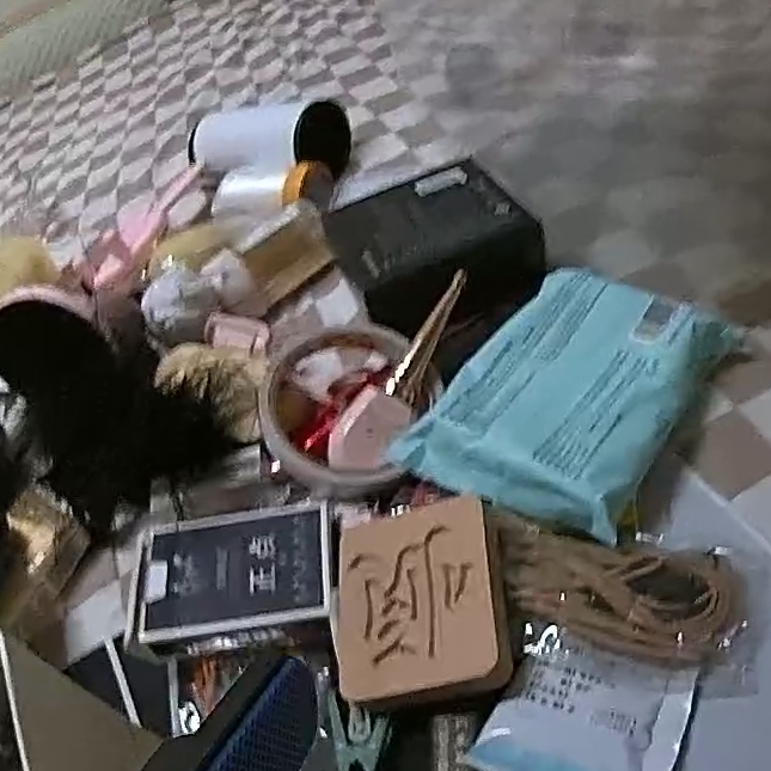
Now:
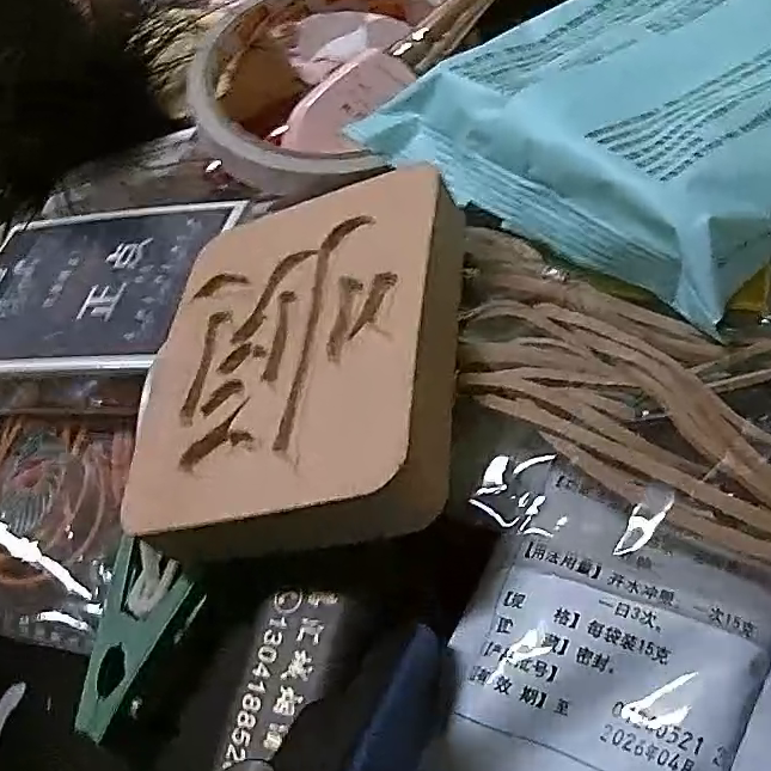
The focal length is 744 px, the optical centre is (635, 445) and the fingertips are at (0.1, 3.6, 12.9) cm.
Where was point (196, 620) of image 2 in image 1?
[391, 737]
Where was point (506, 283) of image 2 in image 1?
[511, 539]
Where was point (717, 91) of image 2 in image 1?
[589, 405]
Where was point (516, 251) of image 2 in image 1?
[509, 518]
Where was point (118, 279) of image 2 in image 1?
[266, 564]
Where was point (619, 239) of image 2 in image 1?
[559, 507]
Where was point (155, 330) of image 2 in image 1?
[312, 593]
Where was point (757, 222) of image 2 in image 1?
[625, 485]
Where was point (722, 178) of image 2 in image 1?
[603, 468]
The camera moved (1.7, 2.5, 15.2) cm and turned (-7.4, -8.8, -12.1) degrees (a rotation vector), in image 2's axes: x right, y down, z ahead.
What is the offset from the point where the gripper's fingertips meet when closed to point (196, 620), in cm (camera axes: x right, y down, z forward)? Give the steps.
In image 1: (391, 737)
Lens distortion: large, but it has little effect on this depth
Corrected for the turn = (391, 737) rotated by (7.4, 8.8, 12.1) degrees = (477, 581)
Disparity in x = 477 - 196 = 281 px
Pixels from centre = 477 - 635 = -158 px
Depth = (focal length * move right - pixels from centre * move ahead) / disparity = (744 * 1.7 - (-158) * 15.2) / 281 = (1264.8 - (-2401.6)) / 281 = 3666.4 / 281 = 13.0 cm
Right of the camera ~ -9.0 cm
Down from the camera ~ 3.6 cm
Offset = (right, down, depth) - fingertips = (-9.0, 3.6, 13.0) - (0.1, 3.6, 12.9) = (-9.1, 0.0, 0.1) cm
Would closing now pinch that exact spot? no
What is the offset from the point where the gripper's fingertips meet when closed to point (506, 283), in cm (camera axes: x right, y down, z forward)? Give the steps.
In image 1: (511, 539)
Lens distortion: small
Corrected for the turn = (511, 539) rotated by (7.4, 8.8, 12.1) degrees = (620, 427)
Disparity in y = 427 - 283 = 144 px
Pixels from centre = 427 - 445 = -18 px
Depth = (focal length * move down - pixels from centre * move ahead) / disparity = (744 * 2.5 - (-18) * 15.2) / 144 = (1860 - (-273.6)) / 144 = 2133.6 / 144 = 14.8 cm
Right of the camera ~ -2.7 cm
Down from the camera ~ -3.3 cm
Offset = (right, down, depth) - fingertips = (-2.7, -3.3, 14.8) - (0.1, 3.6, 12.9) = (-2.8, -6.9, 1.9) cm
Would closing now pinch that exact spot? no
